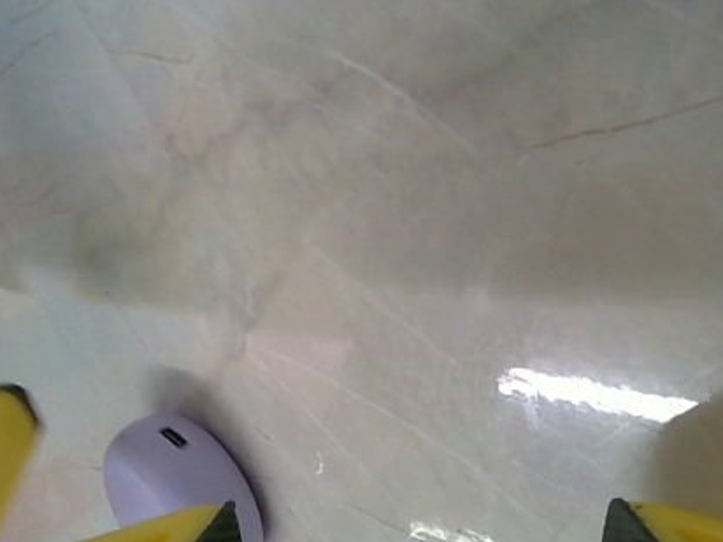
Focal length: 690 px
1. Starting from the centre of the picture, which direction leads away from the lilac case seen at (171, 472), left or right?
right
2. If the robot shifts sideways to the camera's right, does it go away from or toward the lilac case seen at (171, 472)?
away from
